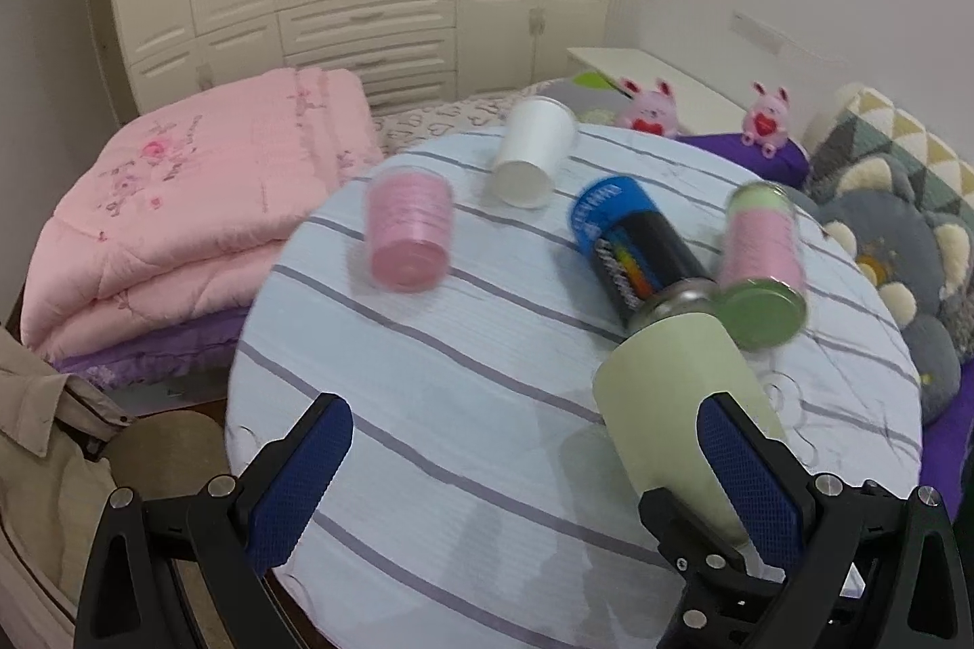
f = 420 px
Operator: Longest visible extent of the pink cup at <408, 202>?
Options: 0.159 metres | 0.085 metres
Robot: 0.085 metres
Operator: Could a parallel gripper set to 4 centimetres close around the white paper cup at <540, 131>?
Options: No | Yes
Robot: No
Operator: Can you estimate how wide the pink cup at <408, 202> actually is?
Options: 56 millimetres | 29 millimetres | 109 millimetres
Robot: 56 millimetres
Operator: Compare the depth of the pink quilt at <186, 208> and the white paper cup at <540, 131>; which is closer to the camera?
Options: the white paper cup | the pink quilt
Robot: the white paper cup
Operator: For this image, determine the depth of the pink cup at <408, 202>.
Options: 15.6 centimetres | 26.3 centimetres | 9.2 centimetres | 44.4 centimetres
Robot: 26.3 centimetres
